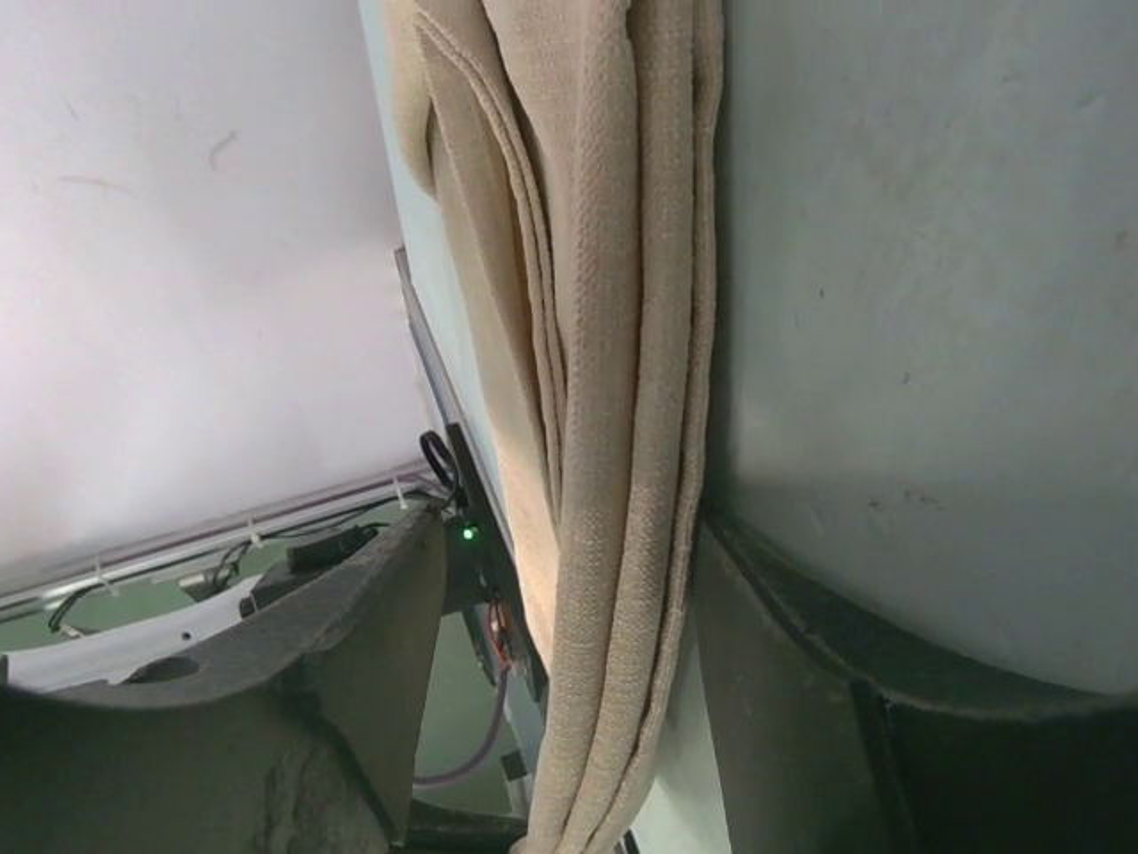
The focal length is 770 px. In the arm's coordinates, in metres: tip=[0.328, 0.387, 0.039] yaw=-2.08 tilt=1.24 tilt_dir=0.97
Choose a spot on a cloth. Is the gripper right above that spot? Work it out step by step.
Cloth: at (555, 93)
Spot straight below the gripper: (680, 483)
Offset right in the picture ≈ -0.030 m
Offset up in the picture ≈ 0.069 m
Picture right, in the arm's axes = (cos(yaw), sin(yaw)) = (cos(-2.08), sin(-2.08)) = (-0.487, -0.873)
Picture up, in the arm's axes = (-sin(yaw), cos(yaw)) = (0.873, -0.487)
Move = offset right × picture right + offset up × picture up = -0.030 × (-0.487, -0.873) + 0.069 × (0.873, -0.487) = (0.075, -0.007) m
New position = tip + move = (0.328, 0.387) + (0.075, -0.007) = (0.403, 0.380) m
Distance to move = √(0.075² + (-0.007)²) = 0.075 m
Lined up (within 0.02 m)? 0.075 ≥ 0.02, so no
